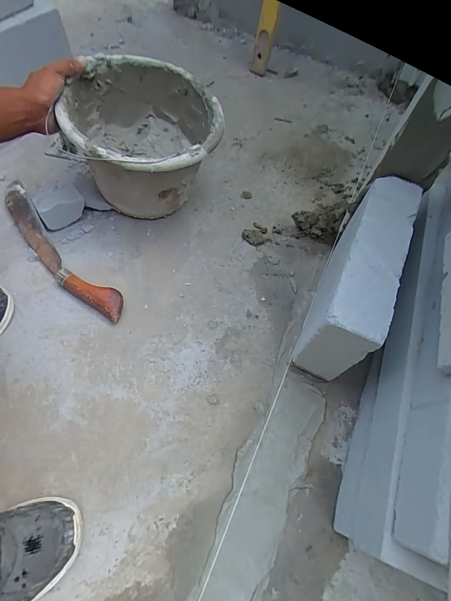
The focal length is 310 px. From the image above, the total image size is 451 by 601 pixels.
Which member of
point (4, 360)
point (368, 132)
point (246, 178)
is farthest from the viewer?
point (368, 132)

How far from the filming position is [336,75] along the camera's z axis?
3.088ft

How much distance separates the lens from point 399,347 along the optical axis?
0.462 meters

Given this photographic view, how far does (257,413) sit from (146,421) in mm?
180

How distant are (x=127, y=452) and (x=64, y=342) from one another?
0.706 feet

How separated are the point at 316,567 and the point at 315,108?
3.387 ft

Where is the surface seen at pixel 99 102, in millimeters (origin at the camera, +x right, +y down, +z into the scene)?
(-244, -383, 608)

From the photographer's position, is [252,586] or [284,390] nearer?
[252,586]

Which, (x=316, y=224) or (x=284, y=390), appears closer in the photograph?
(x=284, y=390)

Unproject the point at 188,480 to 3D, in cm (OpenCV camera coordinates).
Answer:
(-5.5, 26.9, 47.0)

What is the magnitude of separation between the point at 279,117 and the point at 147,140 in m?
0.403

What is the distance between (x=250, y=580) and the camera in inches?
16.45

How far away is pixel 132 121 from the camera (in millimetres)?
666

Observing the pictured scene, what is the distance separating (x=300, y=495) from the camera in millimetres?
472

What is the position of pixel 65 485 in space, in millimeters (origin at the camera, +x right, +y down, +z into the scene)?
(-233, 269, 457)

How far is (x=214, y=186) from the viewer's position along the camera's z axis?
2.400 feet

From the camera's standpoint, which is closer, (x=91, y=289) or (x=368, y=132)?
(x=91, y=289)

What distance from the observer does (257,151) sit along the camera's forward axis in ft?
2.589

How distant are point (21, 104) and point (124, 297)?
1.090 feet

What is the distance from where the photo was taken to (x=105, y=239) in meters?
0.648

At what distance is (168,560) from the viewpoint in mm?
427

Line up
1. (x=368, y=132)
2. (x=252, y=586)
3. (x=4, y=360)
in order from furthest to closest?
(x=368, y=132) > (x=4, y=360) > (x=252, y=586)

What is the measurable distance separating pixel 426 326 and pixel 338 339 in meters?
0.127
